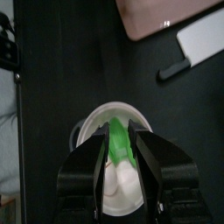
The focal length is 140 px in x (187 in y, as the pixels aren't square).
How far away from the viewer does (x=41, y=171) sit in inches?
10.11

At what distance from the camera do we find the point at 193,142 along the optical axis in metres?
0.218

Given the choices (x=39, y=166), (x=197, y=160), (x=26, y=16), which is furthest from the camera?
(x=26, y=16)

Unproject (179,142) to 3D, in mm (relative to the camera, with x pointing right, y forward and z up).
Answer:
(109, 221, -39)

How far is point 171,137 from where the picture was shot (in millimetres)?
225

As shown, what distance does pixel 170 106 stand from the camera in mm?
231

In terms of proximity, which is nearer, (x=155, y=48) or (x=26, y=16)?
(x=155, y=48)

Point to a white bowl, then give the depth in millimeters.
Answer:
[88, 131], 214 millimeters

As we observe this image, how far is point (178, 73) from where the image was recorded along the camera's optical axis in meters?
0.236

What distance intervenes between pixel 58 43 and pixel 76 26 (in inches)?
1.86

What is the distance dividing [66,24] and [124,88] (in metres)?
0.169

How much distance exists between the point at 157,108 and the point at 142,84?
41 mm

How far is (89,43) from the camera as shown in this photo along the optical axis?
0.277 metres

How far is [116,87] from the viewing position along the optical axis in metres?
0.253

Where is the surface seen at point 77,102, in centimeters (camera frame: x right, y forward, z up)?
(-6.7, 26.2, 1.2)

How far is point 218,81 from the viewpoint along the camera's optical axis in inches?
8.84

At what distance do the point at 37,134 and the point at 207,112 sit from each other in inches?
12.16

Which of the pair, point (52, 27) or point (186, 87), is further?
point (52, 27)
